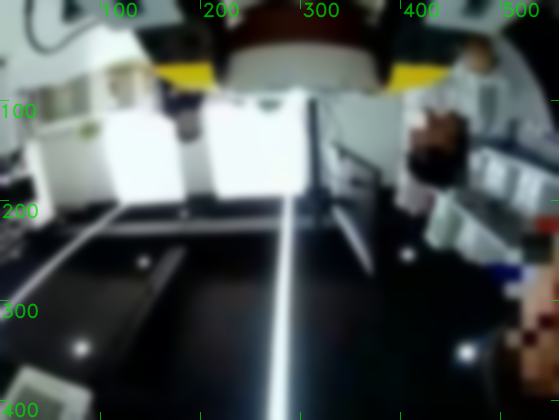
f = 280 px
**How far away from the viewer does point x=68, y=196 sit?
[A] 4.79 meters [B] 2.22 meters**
[A] 4.79 meters

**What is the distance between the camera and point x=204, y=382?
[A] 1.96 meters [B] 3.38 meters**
[A] 1.96 meters

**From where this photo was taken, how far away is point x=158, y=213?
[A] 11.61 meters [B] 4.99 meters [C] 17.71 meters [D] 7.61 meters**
[B] 4.99 meters

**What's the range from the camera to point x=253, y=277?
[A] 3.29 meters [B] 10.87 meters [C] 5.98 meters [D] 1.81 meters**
[A] 3.29 meters

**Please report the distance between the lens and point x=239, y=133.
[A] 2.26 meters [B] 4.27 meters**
[B] 4.27 meters

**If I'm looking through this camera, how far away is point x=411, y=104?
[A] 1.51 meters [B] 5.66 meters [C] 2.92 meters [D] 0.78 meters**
[C] 2.92 meters

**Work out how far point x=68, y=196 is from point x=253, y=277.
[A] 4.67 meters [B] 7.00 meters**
[A] 4.67 meters

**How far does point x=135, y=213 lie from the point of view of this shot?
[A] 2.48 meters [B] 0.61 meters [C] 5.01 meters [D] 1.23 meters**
[C] 5.01 meters

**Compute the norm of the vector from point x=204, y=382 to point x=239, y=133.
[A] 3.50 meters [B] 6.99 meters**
[A] 3.50 meters

